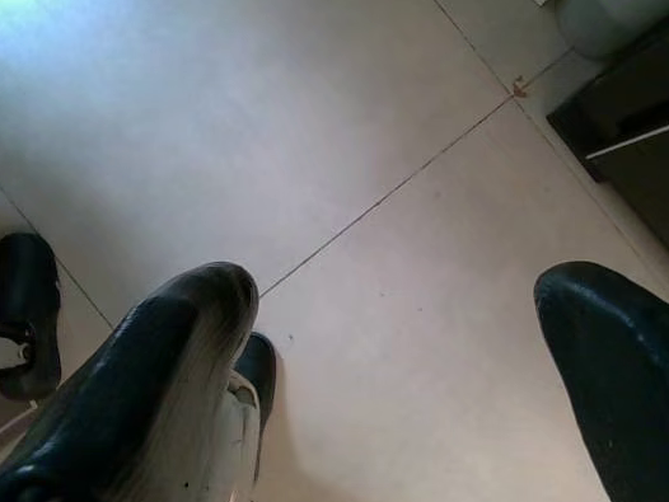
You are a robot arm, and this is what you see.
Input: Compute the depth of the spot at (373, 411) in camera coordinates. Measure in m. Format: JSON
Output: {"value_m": 0.621}
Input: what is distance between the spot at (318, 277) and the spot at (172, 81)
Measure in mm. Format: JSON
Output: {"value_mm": 285}
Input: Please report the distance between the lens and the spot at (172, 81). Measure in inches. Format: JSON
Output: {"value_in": 23.3}
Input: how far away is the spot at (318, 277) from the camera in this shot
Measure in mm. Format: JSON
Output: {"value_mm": 618}
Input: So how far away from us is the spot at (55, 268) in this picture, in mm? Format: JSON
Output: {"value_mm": 620}
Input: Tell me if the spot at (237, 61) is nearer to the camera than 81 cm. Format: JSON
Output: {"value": true}
